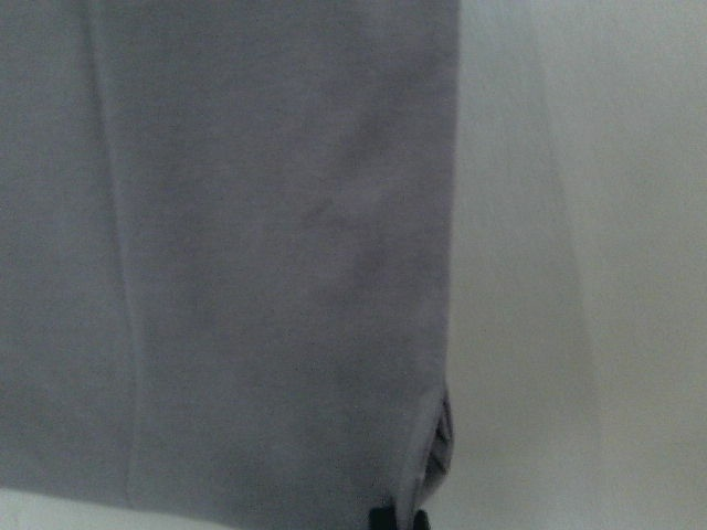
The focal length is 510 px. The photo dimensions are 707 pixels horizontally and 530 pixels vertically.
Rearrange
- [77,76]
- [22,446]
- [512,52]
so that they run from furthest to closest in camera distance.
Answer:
[22,446] > [77,76] > [512,52]

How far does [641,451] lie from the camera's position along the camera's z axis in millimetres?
181

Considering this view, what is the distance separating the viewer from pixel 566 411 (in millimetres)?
182

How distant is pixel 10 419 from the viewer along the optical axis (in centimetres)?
20.3

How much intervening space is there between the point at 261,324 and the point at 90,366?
0.073 metres

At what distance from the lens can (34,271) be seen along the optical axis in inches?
7.80

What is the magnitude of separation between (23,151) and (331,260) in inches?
4.87

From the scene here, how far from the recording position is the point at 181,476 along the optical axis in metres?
0.195

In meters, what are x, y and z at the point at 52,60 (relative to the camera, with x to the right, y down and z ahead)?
(-0.109, -0.074, 0.184)

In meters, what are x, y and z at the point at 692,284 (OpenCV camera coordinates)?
(0.111, 0.007, 0.168)

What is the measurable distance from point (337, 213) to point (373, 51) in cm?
5.5

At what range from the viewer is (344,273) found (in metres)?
0.180

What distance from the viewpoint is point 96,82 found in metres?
0.184

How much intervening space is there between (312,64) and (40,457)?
187 mm

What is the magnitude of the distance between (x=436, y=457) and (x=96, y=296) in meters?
0.142

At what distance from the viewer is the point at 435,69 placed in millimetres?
170

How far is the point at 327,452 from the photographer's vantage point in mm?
183

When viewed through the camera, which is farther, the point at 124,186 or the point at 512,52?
the point at 124,186

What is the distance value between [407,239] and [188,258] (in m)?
0.080

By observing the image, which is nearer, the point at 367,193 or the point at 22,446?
the point at 367,193

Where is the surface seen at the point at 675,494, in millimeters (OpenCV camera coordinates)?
(115, 83, 181)

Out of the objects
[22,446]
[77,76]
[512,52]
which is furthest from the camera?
[22,446]

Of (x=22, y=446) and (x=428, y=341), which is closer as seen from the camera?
(x=428, y=341)
